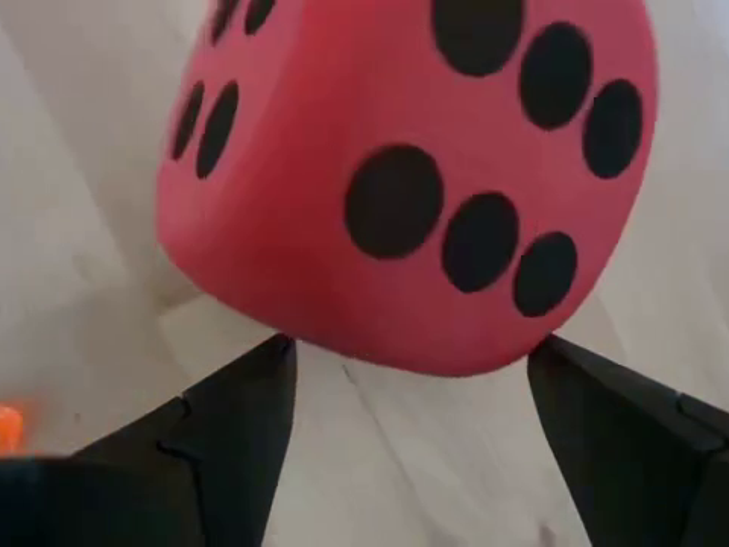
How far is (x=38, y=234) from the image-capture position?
0.147 metres

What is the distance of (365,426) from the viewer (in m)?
0.163

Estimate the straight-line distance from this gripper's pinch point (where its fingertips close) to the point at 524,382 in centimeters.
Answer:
8.0

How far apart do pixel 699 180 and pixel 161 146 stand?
195mm

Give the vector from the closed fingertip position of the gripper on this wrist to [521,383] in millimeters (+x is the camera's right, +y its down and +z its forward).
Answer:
(43, 21, 63)

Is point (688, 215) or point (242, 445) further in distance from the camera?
point (688, 215)

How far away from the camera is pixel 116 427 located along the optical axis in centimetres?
15.0

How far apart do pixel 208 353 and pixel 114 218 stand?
1.97 inches

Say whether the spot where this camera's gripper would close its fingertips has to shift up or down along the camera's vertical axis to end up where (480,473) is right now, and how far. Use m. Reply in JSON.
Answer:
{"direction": "down", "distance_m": 0.051}

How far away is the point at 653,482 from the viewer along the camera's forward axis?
0.220 feet

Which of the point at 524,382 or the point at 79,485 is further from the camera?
the point at 524,382

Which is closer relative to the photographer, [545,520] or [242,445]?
[242,445]

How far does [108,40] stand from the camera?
5.95 inches

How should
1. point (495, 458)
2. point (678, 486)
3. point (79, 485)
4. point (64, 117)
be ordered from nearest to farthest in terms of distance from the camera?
point (79, 485) → point (678, 486) → point (64, 117) → point (495, 458)

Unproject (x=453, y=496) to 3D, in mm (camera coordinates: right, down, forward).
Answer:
(30, 76, 168)

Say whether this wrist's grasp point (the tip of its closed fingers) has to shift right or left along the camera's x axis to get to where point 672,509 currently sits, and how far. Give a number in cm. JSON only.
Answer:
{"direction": "right", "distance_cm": 2.8}

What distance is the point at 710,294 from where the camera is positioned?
186 mm

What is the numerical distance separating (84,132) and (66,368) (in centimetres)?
7.1

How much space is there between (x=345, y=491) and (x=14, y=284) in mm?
119

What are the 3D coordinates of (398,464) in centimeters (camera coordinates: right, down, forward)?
(1.1, 6.4, 16.5)

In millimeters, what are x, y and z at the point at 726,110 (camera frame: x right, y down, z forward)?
(142, -64, 189)

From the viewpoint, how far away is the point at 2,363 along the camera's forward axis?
0.476 ft

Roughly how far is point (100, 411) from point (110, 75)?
0.335ft

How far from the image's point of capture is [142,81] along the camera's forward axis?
0.152 metres

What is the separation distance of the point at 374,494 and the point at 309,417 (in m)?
0.034

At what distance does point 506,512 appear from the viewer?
0.562ft

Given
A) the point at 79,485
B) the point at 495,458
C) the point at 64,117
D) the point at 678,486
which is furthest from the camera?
the point at 495,458
